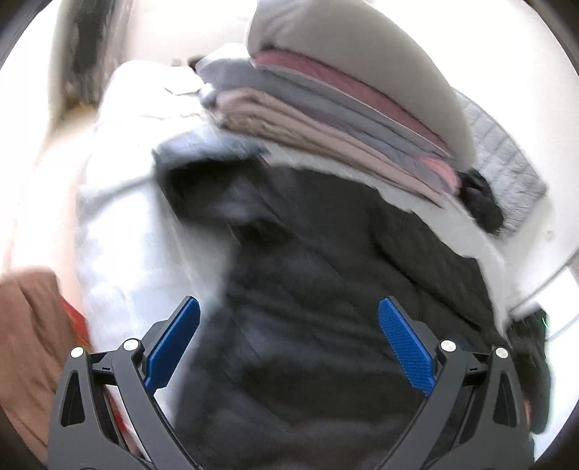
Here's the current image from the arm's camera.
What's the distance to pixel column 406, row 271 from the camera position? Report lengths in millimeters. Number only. 351
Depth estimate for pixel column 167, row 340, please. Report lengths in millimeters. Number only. 73
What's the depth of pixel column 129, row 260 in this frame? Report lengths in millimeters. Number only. 191
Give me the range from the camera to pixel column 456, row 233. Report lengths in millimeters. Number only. 642
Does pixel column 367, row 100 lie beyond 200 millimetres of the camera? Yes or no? yes
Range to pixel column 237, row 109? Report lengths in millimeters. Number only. 443
